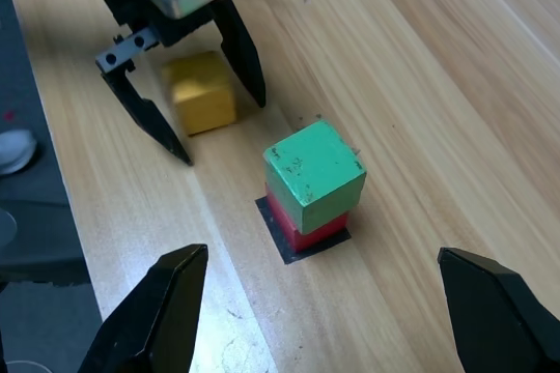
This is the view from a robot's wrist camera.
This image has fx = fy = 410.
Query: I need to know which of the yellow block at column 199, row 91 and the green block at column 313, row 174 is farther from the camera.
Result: yellow block
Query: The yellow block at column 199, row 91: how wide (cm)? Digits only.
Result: 4
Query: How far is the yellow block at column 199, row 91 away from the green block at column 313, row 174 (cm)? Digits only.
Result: 12
